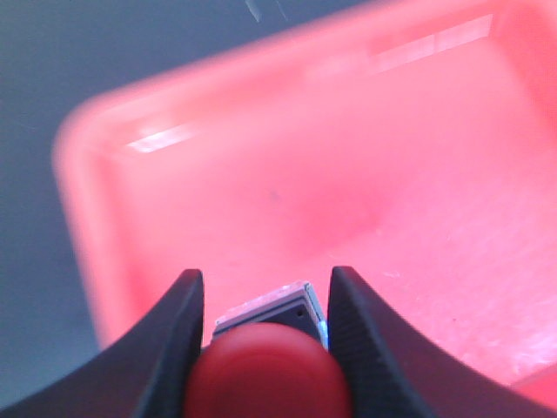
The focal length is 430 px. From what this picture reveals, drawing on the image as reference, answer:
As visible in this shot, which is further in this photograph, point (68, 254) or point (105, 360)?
point (68, 254)

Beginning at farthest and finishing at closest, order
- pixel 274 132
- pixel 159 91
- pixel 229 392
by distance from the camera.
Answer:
pixel 274 132 → pixel 159 91 → pixel 229 392

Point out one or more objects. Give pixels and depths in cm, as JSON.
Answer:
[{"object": "red switch", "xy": [271, 377], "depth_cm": 8.2}]

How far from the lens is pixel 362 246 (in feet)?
0.869

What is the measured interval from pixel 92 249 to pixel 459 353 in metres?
0.216

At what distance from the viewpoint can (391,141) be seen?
0.923 feet

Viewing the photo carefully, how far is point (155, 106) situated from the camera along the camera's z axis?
10.50 inches

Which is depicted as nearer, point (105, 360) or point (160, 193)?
point (105, 360)

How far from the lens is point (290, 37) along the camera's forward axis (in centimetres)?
30.3

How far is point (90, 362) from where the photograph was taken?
0.075m

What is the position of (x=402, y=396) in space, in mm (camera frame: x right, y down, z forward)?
(20, 31, 66)

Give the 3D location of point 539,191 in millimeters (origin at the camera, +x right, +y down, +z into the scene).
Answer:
(168, 0, 272)

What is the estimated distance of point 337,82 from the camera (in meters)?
0.292

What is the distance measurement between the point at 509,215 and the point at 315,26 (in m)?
0.179

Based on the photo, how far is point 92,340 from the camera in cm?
25.6

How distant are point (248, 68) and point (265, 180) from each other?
71mm

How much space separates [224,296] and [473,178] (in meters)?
0.172

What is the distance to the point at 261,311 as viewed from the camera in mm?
139
